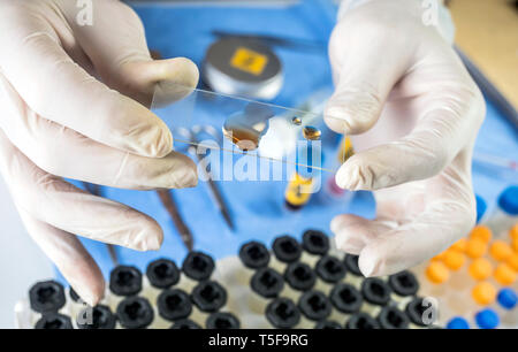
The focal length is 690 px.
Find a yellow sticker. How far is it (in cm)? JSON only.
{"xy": [249, 61], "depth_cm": 42.3}
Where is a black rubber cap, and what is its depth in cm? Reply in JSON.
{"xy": [96, 319], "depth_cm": 28.8}
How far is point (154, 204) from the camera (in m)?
0.369
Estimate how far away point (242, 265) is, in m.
0.322
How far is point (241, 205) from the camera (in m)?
0.382
